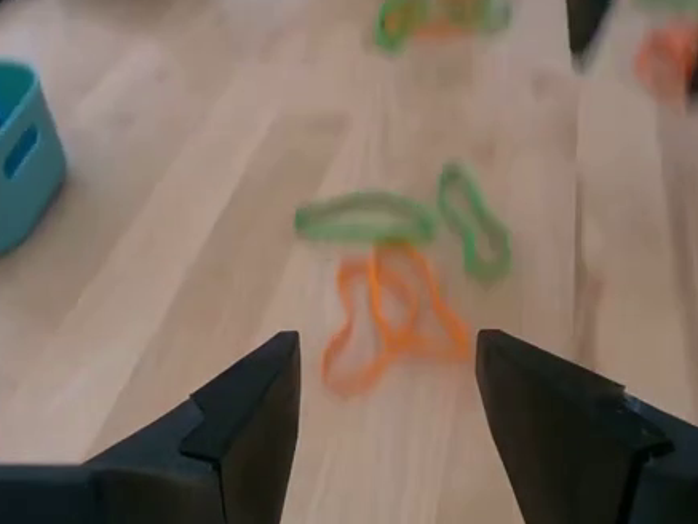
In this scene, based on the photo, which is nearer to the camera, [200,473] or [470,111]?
[200,473]

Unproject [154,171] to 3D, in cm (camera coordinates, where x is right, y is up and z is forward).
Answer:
(-11.7, 5.4, 30.9)

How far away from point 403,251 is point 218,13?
0.290 meters

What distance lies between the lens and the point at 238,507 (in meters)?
0.066

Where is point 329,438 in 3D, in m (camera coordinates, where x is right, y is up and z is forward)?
(-0.008, -0.071, 0.207)

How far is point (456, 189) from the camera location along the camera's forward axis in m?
0.294

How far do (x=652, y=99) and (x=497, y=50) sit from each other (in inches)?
4.32

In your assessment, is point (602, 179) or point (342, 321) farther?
point (602, 179)

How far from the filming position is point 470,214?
281mm

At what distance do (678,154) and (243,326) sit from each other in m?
0.270

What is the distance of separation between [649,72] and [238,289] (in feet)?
1.039

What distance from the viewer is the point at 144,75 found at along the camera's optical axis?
1.224 feet

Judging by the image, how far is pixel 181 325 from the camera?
0.241 m

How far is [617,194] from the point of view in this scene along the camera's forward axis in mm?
289

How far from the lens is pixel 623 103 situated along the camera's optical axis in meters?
0.339

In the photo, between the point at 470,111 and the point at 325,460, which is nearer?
the point at 325,460

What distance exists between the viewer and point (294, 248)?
0.883 feet
